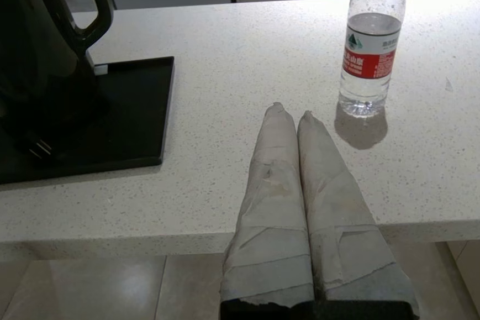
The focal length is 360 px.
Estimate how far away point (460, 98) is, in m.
0.506
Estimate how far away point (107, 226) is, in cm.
37.3
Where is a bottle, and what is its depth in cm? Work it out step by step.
Position in the image: (371, 44)
Endpoints: (345, 35), (398, 41)
Apparent span = sqrt((398 - 345)**2 + (41 - 35)**2) = 53 px
Physical span ~ 6.1 cm
Distance from the camera = focal length * physical span / apparent span = 360 * 6.1 / 53 = 41.4 cm
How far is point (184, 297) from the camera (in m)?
1.188
